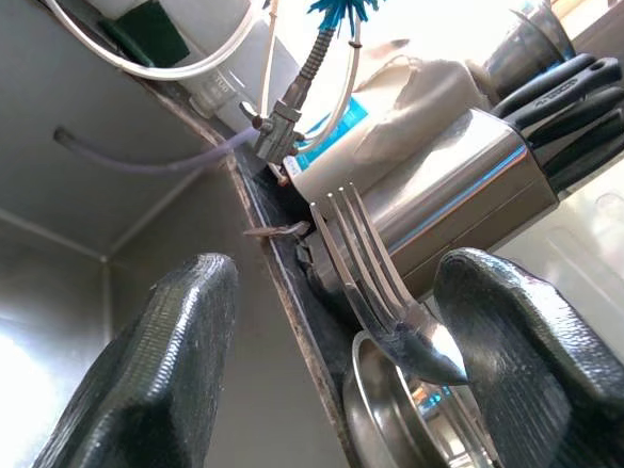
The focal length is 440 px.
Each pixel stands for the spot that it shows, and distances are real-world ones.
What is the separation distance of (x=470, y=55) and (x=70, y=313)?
55.0 cm

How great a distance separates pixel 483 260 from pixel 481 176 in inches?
13.19

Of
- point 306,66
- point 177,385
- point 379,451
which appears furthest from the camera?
point 306,66

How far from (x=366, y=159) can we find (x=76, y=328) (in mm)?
374

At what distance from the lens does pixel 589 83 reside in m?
0.373

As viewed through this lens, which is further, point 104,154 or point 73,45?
point 104,154

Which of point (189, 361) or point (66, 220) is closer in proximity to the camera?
point (189, 361)

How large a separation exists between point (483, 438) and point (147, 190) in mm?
448

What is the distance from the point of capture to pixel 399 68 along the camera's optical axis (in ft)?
1.558

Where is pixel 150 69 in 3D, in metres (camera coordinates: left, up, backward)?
(0.163, 0.166, -0.425)

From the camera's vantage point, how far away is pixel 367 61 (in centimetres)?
50.9

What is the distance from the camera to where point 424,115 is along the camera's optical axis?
0.464 meters

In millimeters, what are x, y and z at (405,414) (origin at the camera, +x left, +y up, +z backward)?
(-60, -117, -271)

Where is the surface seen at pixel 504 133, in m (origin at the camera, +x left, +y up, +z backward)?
(-0.176, 0.091, -0.388)

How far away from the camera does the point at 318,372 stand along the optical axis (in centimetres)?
31.4

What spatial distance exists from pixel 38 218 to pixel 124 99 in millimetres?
182

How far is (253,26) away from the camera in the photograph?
1.649ft

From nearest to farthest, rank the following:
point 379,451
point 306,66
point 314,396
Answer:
point 379,451
point 314,396
point 306,66

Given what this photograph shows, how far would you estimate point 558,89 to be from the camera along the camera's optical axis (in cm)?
38.5

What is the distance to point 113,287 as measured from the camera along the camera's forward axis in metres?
0.515

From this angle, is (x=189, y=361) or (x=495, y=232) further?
(x=495, y=232)

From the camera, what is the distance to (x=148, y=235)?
1.709 feet

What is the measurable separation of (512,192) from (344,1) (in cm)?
22.9
